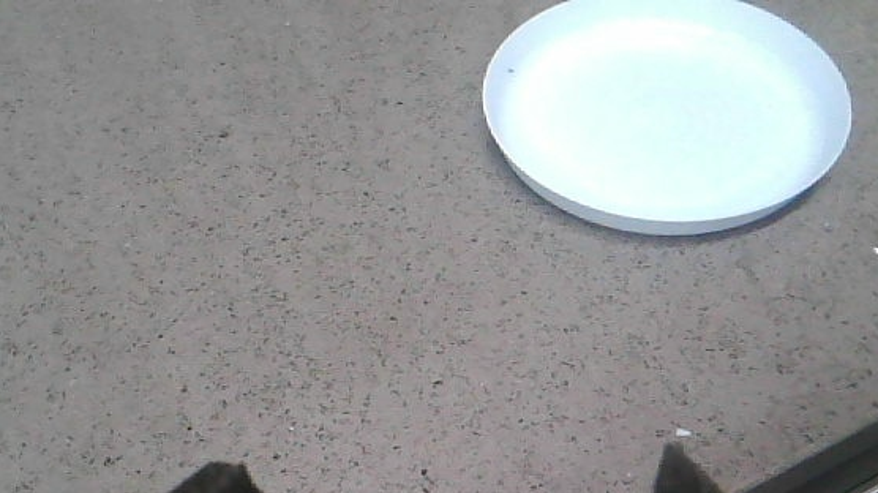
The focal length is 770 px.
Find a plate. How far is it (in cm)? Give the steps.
Location: (654, 117)
Edges: (487, 117), (850, 117)
Size in the image = 850 - 487 = 363 px
Actual size: about 17.8 cm
Distance from the camera = focal length * actual size / size in the image = 770 * 17.8 / 363 = 37.8 cm
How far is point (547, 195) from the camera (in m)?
0.375
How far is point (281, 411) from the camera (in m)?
0.324
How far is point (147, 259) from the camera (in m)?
0.376
